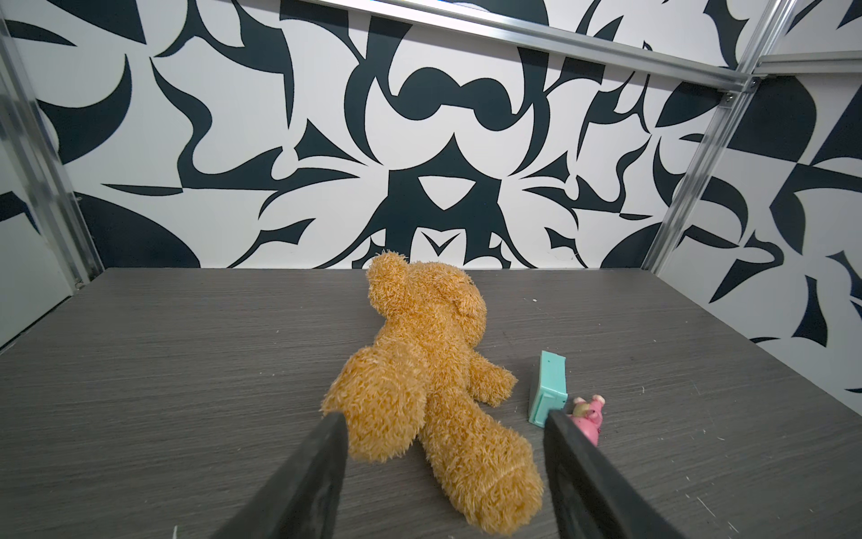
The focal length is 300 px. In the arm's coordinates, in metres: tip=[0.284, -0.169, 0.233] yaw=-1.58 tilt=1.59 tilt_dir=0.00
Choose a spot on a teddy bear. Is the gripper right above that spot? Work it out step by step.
Teddy bear: pixel (408, 388)
Where the gripper would land: below the picture
Error right in the picture ≈ -0.009 m
Error up in the picture ≈ 0.083 m
Picture right, in the arm's axes = (cos(yaw), sin(yaw)) = (cos(-1.58), sin(-1.58)) = (-0.009, -1.000)
Picture up, in the arm's axes = (-sin(yaw), cos(yaw)) = (1.000, -0.009)
Move = error right × picture right + error up × picture up = -0.009 × (-0.009, -1.000) + 0.083 × (1.000, -0.009) = (0.083, 0.008) m
New position = tip + move = (0.284, -0.169) + (0.083, 0.008) = (0.367, -0.161) m
Distance to move = √(0.083² + 0.008²) = 0.083 m
Lined up (within 0.02 m)? 0.083 ≥ 0.02, so no
